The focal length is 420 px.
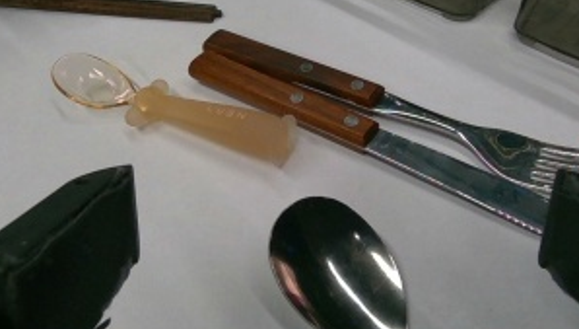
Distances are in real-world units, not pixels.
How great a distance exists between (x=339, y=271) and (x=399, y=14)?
0.514ft

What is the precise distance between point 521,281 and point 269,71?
0.432 ft

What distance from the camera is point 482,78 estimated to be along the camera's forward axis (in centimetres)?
18.6

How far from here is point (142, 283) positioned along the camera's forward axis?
14.7 cm

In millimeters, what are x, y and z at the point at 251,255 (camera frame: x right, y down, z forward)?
(-13, 32, 148)

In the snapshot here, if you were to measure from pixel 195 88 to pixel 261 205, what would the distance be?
80mm

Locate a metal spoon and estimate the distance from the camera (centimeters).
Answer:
(340, 273), 12.6 centimeters

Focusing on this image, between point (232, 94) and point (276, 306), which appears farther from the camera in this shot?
point (232, 94)

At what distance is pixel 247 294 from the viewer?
0.140 metres

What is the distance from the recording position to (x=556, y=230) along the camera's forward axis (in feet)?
0.272

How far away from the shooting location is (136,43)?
24.0 centimetres

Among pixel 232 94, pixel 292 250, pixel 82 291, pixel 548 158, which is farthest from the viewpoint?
pixel 232 94

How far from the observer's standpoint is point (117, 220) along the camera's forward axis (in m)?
0.076

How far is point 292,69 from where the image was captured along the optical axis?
0.631ft

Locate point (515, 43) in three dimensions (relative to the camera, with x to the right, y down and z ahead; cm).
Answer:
(10.8, -5.8, 19.8)

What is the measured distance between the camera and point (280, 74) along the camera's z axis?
0.636 ft

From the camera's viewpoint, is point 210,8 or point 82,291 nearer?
point 82,291

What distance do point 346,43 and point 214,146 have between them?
8.8 cm
